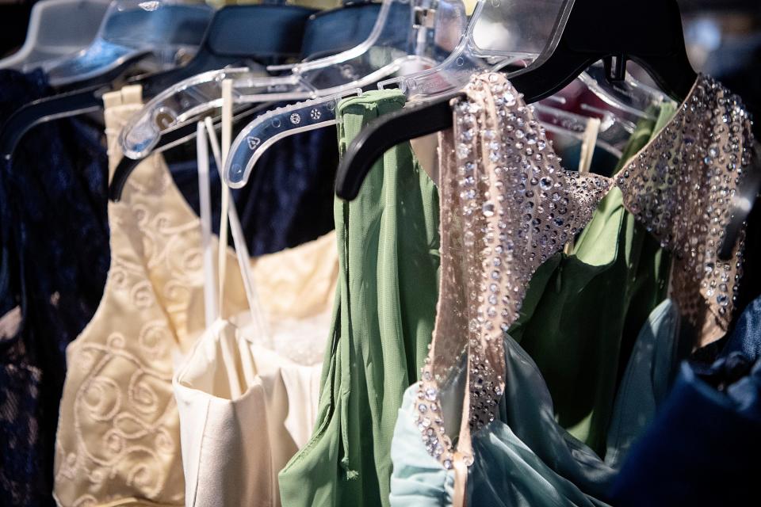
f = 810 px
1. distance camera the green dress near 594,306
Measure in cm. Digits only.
75.7
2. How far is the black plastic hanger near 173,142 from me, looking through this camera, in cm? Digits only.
86.2
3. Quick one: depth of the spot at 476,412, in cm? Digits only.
63.3
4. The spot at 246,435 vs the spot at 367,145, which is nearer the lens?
spot at 367,145
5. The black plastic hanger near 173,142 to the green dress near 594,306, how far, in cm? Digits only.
46.4
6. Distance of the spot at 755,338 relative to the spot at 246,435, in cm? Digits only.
44.0
